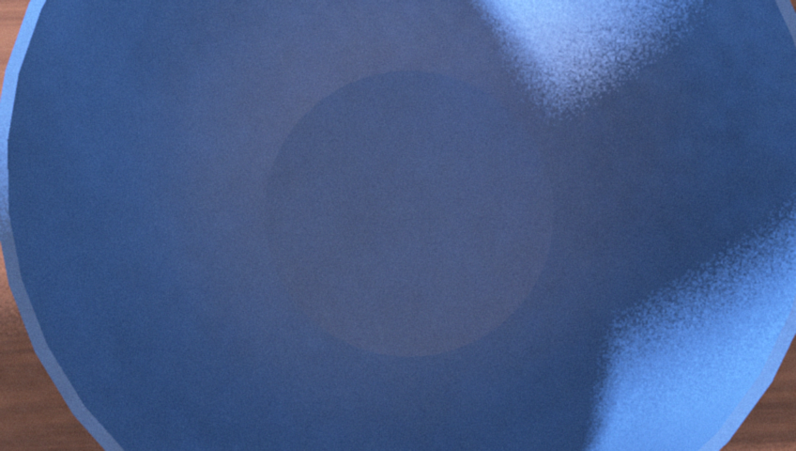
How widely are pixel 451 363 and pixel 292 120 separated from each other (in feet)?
0.247

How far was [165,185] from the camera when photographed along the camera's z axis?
0.488 m

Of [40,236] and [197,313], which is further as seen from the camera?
[197,313]

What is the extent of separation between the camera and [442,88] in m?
0.506

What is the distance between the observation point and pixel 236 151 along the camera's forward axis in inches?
19.69

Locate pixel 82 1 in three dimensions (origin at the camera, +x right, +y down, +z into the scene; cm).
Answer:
(-7.3, -5.2, 45.2)

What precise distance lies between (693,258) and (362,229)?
0.085 m

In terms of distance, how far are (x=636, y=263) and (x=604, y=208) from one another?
1.8 cm

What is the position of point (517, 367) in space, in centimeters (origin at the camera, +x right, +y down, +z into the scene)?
(3.0, 3.6, 49.1)

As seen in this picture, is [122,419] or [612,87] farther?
[612,87]

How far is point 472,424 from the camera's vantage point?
48.3 cm

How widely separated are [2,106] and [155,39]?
0.059 m

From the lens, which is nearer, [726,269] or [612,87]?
[726,269]

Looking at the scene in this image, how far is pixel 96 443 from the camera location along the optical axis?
19.49 inches

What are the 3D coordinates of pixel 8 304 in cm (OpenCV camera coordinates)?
(-10.0, 2.0, 50.1)

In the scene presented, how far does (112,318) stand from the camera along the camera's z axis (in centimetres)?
46.1

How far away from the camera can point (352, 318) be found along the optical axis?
0.496 metres

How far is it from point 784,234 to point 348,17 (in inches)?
5.12

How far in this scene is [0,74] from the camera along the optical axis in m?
0.510

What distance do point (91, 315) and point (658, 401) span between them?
13.5cm

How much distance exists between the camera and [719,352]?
0.451 meters
